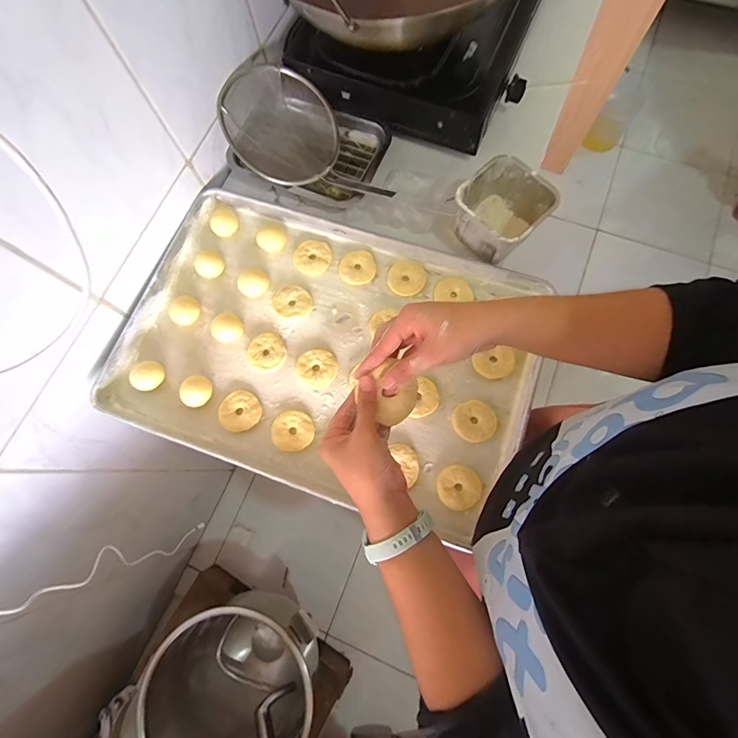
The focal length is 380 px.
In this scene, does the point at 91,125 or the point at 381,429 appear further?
the point at 91,125

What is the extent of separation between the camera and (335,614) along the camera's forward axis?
3.706 ft

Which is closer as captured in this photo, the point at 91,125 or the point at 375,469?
the point at 375,469

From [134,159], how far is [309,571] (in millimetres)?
1129

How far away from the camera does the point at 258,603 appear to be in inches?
32.73

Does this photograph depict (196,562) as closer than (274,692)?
No

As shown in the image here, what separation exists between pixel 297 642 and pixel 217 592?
0.317 metres

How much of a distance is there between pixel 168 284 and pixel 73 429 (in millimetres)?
264

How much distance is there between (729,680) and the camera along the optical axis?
141 mm

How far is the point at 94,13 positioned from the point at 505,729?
0.735 meters

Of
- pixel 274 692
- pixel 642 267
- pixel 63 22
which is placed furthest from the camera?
pixel 642 267

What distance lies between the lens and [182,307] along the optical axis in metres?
0.582

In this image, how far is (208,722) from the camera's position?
33.14 inches

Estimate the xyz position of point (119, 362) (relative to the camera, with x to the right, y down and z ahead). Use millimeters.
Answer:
(-376, -10, 574)

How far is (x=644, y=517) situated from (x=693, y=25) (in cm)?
219.5

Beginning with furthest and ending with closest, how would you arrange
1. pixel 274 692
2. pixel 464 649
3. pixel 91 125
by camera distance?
pixel 274 692 > pixel 91 125 > pixel 464 649

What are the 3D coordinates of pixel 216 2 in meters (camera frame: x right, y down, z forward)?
(-0.216, -0.517, 0.539)

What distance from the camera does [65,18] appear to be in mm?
384

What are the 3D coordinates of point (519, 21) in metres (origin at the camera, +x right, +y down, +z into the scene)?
(0.279, -0.642, 0.706)

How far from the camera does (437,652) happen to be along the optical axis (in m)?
0.290

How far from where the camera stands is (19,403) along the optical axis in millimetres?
480

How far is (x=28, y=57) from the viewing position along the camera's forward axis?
0.368m

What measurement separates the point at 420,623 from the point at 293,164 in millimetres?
672
